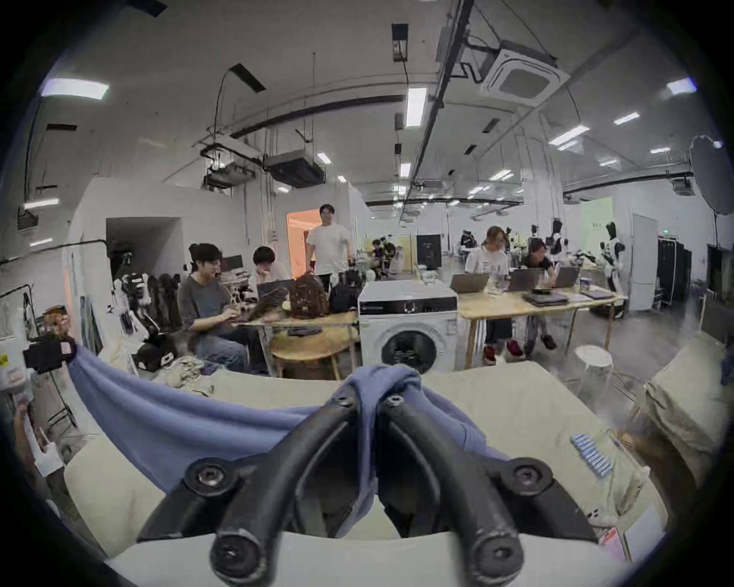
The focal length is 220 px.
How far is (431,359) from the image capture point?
1310 mm

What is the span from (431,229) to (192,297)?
295.10 inches

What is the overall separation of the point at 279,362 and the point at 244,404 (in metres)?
0.868

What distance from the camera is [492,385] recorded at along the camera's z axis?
75.9cm

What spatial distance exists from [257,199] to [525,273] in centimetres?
628.6

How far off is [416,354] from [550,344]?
157.0cm

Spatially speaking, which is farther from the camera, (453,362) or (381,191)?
(381,191)

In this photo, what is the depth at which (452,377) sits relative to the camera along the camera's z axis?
0.875 meters

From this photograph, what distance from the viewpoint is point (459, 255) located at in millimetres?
7493

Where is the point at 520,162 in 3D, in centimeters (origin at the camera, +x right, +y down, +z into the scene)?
(458.1, -391.7, 464.5)

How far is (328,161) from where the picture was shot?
6.636 metres

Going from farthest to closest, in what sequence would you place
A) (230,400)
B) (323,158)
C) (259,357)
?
1. (323,158)
2. (259,357)
3. (230,400)

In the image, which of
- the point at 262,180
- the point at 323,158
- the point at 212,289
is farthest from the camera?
the point at 323,158

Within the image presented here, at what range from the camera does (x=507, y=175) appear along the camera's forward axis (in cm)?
545.7

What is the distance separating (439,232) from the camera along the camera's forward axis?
7413 millimetres

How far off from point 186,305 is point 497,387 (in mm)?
1943

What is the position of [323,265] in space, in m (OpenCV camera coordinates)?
(-0.584, -0.382, 2.839)

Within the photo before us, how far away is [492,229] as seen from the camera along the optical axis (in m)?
1.843

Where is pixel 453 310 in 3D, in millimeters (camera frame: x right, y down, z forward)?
(507, 98, 1202)

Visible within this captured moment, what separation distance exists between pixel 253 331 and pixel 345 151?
7191mm

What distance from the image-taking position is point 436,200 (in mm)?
7281

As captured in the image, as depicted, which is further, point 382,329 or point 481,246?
point 481,246
